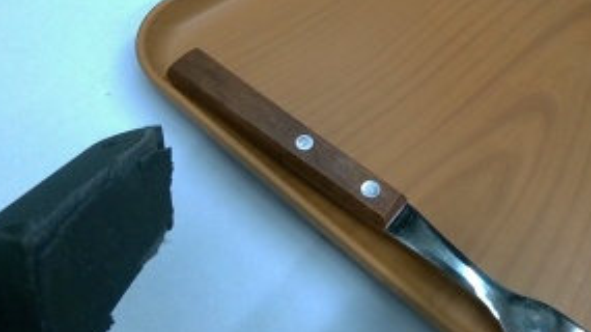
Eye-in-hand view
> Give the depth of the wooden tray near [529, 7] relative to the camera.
About 23.5 cm.
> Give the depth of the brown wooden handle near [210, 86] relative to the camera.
About 16.2 cm.
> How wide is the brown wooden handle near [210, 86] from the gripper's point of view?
Something like 1.5 cm.
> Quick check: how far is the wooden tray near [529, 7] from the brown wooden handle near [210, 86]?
Straight line: 16.9 cm.
